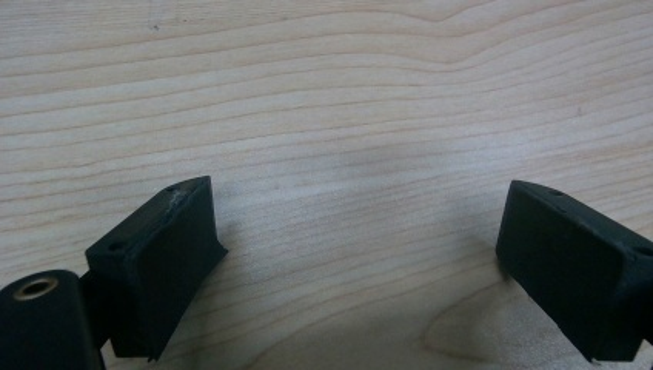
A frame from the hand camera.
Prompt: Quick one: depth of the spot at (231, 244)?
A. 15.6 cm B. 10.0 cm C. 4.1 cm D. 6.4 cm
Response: B.

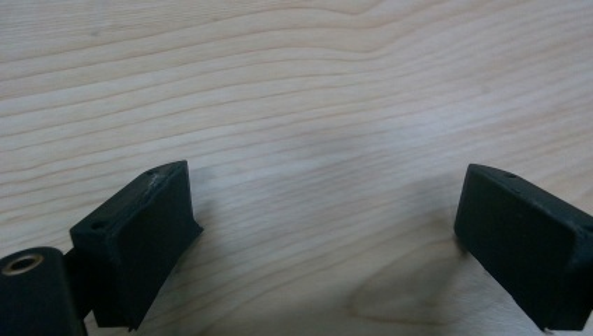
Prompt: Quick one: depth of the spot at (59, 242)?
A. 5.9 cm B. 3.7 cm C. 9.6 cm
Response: C.

